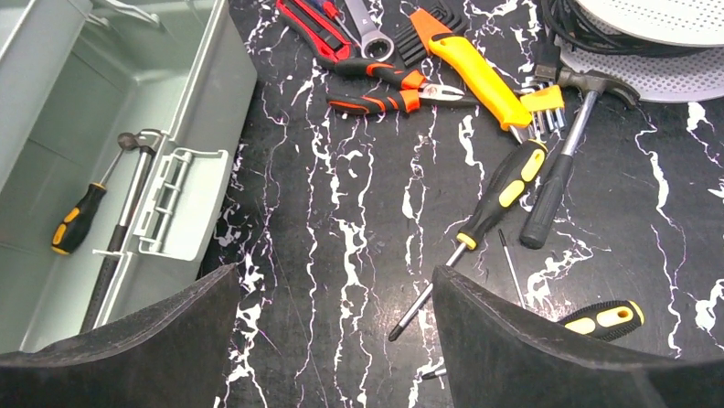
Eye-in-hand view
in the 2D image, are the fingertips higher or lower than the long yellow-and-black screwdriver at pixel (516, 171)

Lower.

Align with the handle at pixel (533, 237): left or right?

Right.

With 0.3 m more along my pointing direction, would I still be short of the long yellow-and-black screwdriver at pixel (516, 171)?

No.

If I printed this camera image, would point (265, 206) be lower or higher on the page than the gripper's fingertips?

Higher.

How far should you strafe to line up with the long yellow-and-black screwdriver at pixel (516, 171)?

Right 5.7 in.

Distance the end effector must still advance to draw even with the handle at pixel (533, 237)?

4.2 in.

